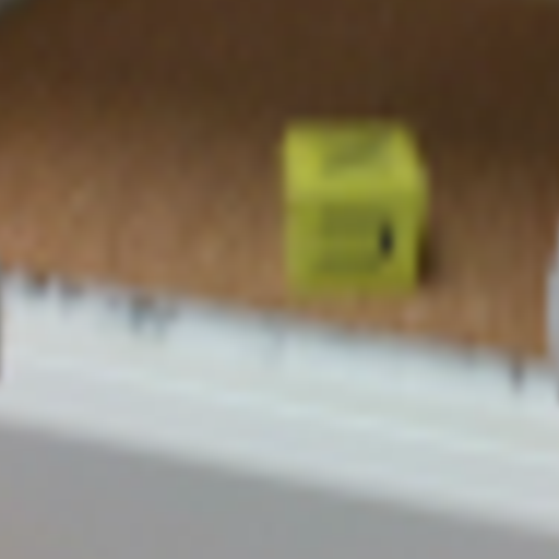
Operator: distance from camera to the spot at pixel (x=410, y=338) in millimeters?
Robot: It's about 328 mm away.
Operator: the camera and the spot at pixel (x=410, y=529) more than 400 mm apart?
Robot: no
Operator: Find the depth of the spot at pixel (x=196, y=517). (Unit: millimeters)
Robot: Estimated at 310 mm.
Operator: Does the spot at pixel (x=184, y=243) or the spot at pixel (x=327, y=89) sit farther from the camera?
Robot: The spot at pixel (x=327, y=89) is farther.
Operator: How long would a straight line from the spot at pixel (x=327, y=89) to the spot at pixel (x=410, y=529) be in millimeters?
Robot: Approximately 222 mm.
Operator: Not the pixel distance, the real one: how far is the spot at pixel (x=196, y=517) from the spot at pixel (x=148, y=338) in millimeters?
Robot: Around 52 mm, point to point.
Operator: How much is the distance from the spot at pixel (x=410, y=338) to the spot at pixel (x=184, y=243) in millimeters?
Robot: About 79 mm apart.
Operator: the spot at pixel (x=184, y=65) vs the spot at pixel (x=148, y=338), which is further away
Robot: The spot at pixel (x=184, y=65), I'd say.
